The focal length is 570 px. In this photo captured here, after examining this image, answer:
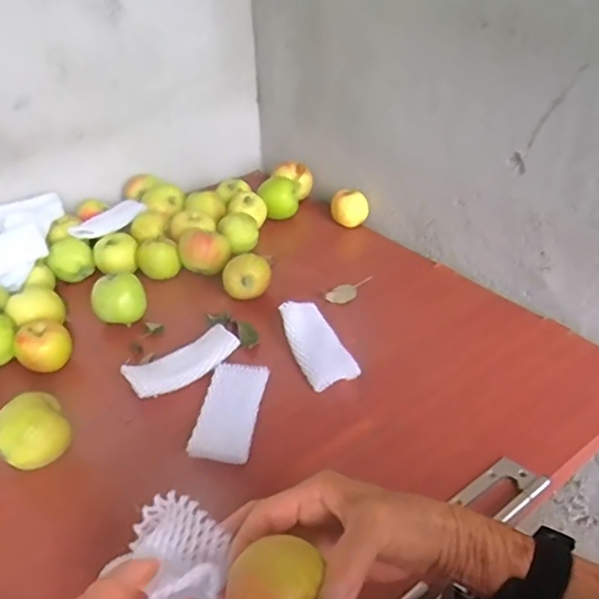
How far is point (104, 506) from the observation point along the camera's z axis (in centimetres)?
48.9

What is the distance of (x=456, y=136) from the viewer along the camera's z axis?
68.9 cm

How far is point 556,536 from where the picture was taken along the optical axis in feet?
1.08

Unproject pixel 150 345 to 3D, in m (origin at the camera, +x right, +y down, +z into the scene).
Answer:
(-0.172, 0.055, 0.659)

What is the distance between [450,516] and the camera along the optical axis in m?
0.32

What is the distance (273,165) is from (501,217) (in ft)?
1.48

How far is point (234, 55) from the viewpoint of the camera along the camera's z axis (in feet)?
3.11

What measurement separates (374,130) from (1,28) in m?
0.51

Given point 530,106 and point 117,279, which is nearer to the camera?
point 530,106

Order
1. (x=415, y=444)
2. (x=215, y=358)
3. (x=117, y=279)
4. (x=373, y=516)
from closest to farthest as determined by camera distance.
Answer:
(x=373, y=516), (x=415, y=444), (x=215, y=358), (x=117, y=279)

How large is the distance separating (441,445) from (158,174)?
0.69 meters

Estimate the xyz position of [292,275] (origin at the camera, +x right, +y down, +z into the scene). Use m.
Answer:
(-0.009, -0.031, 0.781)

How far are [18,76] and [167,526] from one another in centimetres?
72.8

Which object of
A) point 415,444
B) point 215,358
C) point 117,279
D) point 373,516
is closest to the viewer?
point 373,516

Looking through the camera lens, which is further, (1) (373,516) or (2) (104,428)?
(2) (104,428)

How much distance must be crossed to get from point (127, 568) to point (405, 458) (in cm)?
30.7

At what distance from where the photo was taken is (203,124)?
989mm

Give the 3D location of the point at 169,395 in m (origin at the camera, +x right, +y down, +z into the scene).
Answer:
(-0.134, 0.100, 0.586)

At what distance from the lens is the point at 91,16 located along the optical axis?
0.84 m

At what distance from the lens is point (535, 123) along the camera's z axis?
618mm

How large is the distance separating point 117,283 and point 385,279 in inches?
13.23

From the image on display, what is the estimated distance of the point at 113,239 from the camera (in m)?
0.77

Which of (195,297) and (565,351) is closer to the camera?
(565,351)
